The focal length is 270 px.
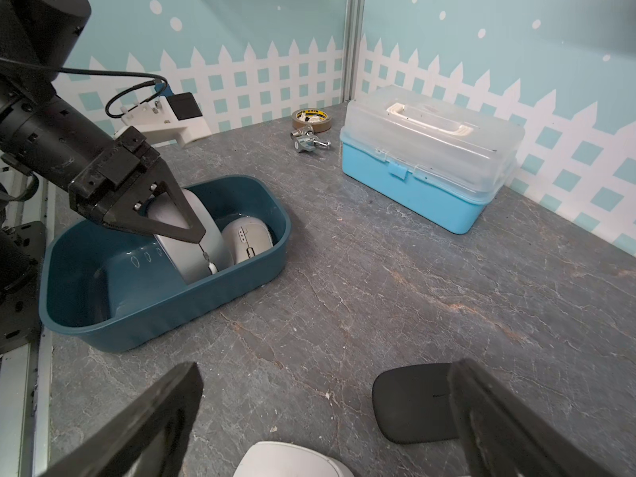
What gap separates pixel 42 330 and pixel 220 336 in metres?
0.192

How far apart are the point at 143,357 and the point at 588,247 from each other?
62.3 centimetres

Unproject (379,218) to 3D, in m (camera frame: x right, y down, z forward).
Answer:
(0.102, -0.031, 0.437)

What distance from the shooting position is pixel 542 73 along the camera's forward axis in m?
0.436

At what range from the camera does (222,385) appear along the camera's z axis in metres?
0.265

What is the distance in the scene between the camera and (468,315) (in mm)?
322

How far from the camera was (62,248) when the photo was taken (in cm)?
30.0

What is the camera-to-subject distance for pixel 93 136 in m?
0.224

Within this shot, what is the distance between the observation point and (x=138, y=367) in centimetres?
27.5

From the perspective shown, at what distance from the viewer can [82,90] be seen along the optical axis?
0.524 m

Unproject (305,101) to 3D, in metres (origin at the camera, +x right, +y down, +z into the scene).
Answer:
(-0.034, -0.374, 0.773)

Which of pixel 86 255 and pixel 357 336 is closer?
pixel 357 336

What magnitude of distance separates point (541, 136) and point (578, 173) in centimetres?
8.4

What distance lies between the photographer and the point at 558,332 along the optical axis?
0.309m

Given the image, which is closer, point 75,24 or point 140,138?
point 75,24

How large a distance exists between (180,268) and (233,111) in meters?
0.526

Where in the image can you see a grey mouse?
(190, 248)

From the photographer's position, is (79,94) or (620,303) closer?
(620,303)

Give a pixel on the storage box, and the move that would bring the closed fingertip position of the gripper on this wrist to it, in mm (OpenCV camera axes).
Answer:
(237, 272), offset (-87, -16, 188)
